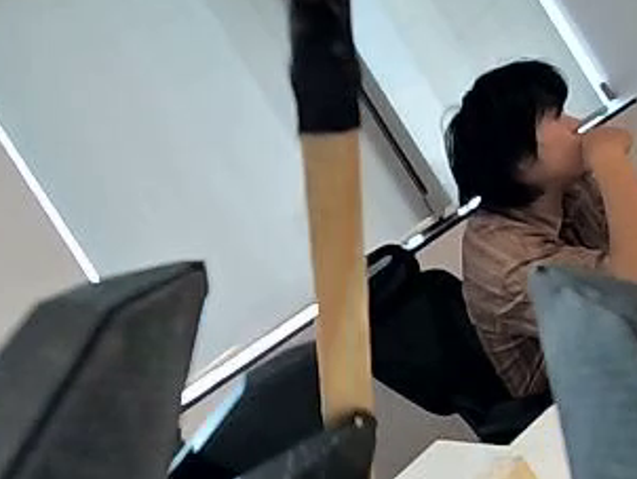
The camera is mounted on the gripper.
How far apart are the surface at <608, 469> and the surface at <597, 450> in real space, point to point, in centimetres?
0.3
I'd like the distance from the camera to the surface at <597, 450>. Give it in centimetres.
7.9
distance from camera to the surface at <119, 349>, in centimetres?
7.4
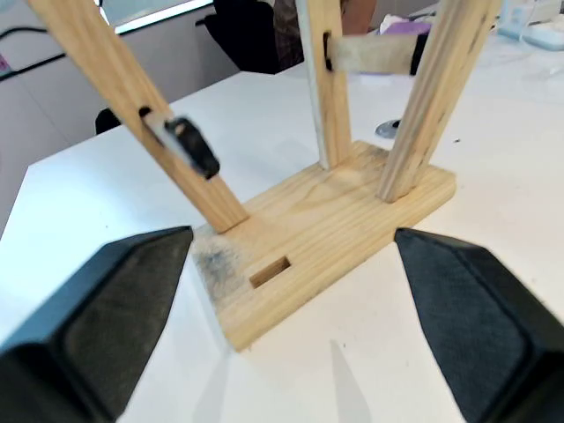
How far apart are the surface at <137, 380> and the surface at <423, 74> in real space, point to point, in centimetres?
19.9
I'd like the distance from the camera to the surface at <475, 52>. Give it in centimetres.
15.1
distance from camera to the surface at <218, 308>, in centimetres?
20.0
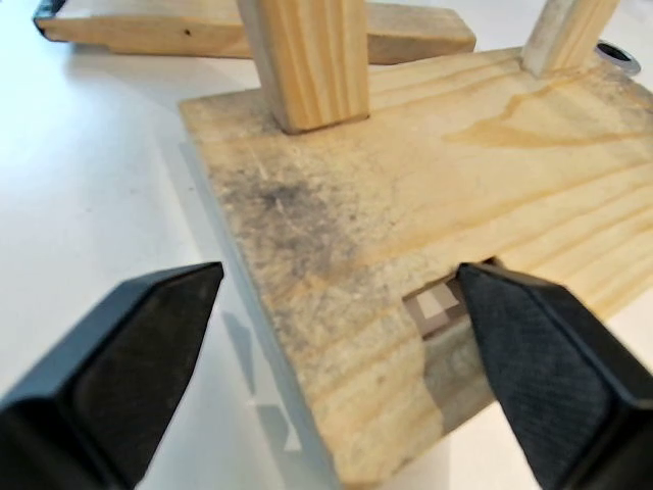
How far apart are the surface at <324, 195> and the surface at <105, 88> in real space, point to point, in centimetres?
17.0
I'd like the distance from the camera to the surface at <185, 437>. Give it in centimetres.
10.0
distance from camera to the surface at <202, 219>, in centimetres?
14.2
